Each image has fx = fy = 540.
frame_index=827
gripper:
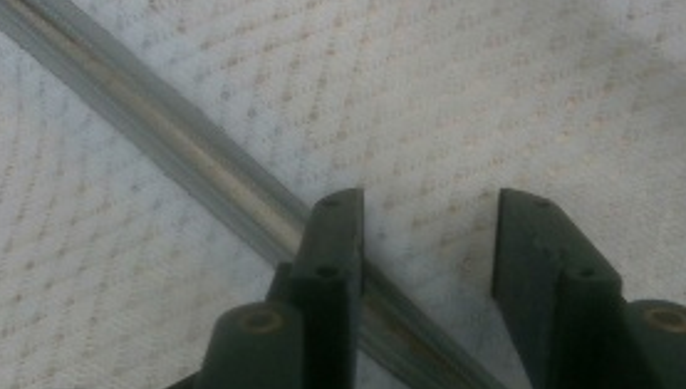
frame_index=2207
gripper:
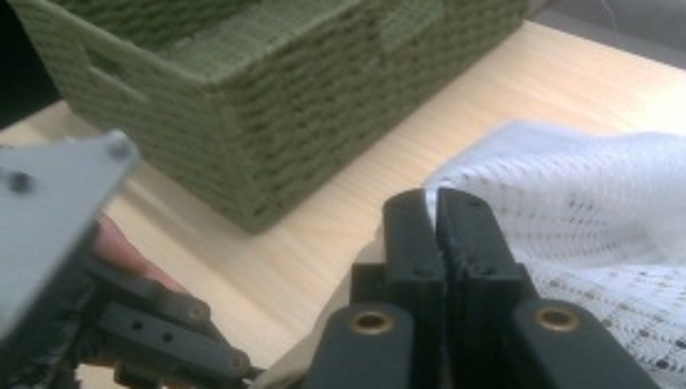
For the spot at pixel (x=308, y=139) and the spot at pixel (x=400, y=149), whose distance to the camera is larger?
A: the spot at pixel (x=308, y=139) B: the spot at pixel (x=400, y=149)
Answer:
B
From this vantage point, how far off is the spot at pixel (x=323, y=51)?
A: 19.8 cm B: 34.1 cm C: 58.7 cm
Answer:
B
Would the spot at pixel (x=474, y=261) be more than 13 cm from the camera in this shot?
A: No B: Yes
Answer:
A
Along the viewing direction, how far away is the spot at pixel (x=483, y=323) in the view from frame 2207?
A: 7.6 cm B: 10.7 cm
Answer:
A
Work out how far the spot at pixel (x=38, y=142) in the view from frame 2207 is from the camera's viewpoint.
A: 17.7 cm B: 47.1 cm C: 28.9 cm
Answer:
B
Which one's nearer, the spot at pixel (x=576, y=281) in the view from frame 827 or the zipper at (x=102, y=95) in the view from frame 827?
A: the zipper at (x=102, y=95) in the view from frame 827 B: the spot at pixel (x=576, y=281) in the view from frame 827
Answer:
B
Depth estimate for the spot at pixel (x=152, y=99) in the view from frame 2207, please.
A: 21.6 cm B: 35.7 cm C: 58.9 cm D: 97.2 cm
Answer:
B
